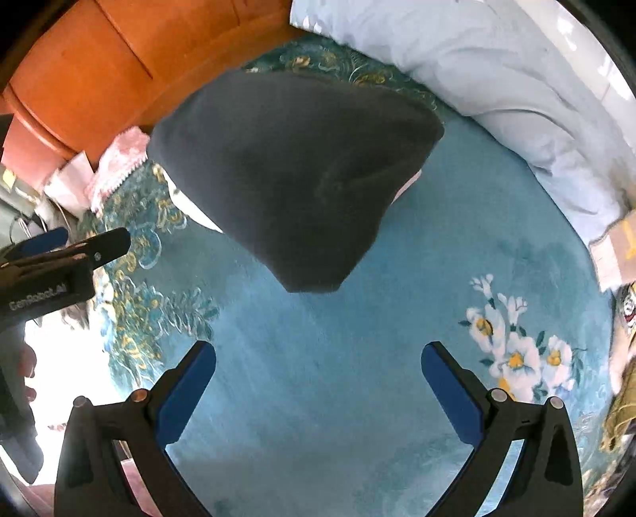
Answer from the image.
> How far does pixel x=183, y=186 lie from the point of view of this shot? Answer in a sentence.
The estimated depth of pixel x=183, y=186 from the camera is 24.5 cm.
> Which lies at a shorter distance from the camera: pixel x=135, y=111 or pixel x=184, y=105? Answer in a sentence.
Comparing how far pixel x=135, y=111 and pixel x=184, y=105 are from the camera, the nearer is pixel x=184, y=105.
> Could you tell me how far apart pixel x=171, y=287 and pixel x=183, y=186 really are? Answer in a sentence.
The Euclidean distance from pixel x=171, y=287 to pixel x=183, y=186 measures 13.1 cm.
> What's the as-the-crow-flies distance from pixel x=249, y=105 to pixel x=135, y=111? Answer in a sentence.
The actual distance between pixel x=249, y=105 and pixel x=135, y=111 is close to 47.2 cm.
